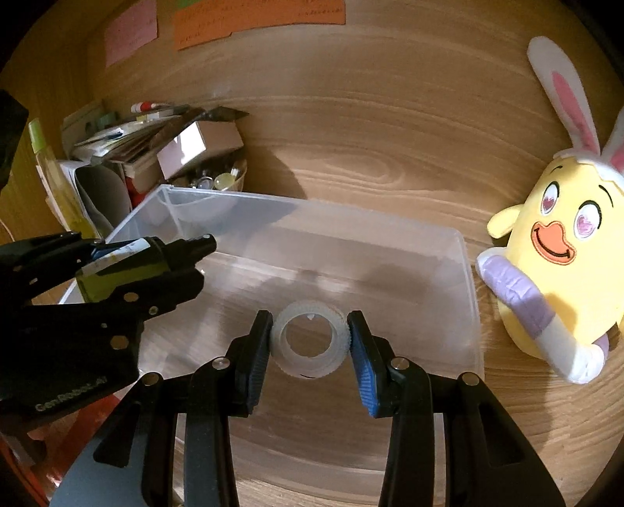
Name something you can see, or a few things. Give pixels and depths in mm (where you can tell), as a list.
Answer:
- yellow bunny-eared plush [557,249]
- white tape roll [309,339]
- bin [463,273]: 123 mm

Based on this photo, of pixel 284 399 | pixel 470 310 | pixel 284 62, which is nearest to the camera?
pixel 470 310

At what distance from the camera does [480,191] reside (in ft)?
0.65

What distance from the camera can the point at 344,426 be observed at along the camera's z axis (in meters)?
0.13

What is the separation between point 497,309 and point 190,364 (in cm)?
27.9

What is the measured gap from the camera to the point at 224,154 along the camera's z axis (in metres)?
0.24

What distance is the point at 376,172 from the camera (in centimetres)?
23.4

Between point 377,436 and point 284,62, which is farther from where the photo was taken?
point 284,62

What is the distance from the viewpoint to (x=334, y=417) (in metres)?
0.13

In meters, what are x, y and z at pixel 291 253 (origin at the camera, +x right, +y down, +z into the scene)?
(-0.014, -0.005, 0.203)

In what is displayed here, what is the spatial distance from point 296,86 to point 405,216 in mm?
182

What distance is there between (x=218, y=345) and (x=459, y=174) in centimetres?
27.1

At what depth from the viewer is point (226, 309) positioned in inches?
7.58

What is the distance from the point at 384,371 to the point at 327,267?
0.445 feet

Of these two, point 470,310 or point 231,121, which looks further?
point 231,121

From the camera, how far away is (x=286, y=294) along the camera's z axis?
0.20 metres

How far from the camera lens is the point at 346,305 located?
193mm

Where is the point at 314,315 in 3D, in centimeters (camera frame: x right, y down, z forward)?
(0.3, 2.7, 11.5)
